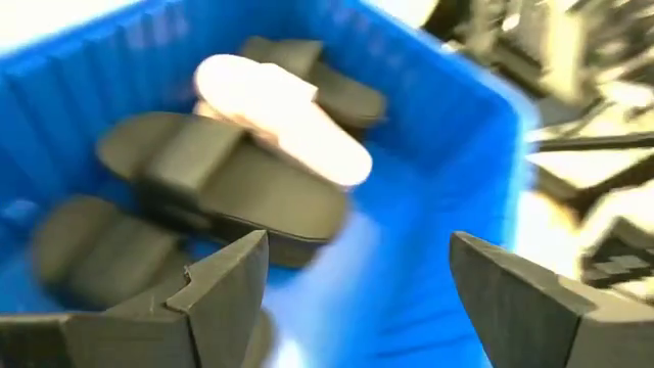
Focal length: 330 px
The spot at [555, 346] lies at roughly 6.3 centimetres from the camera.
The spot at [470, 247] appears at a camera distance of 9.4 centimetres.
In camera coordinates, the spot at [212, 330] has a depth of 6.7 centimetres.
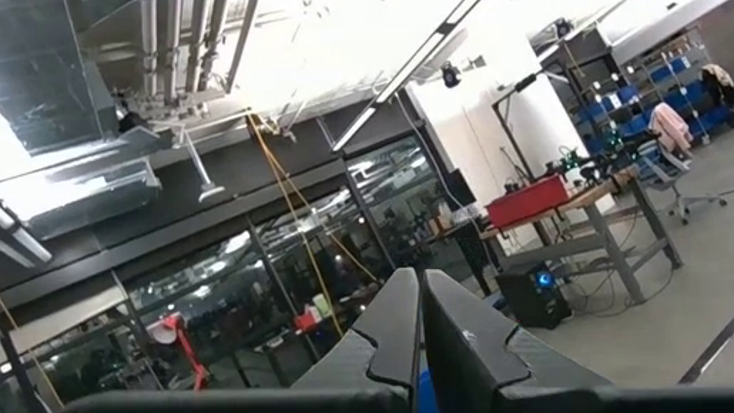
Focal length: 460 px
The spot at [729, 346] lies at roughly 227.0 centimetres from the camera.
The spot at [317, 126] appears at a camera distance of 516.6 centimetres.
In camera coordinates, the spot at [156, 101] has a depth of 359.7 centimetres.
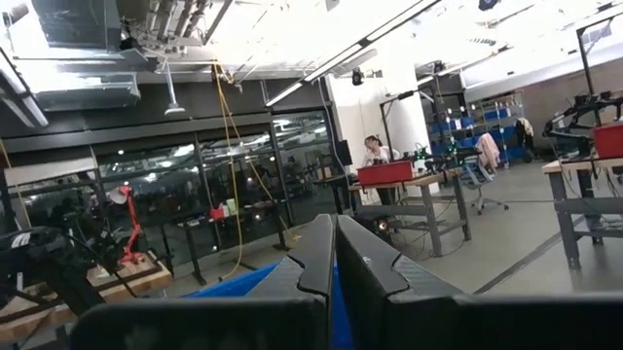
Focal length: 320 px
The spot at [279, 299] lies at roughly 3.6 centimetres from the camera.
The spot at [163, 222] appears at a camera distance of 452.6 centimetres.
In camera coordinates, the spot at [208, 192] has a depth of 485.0 centimetres.
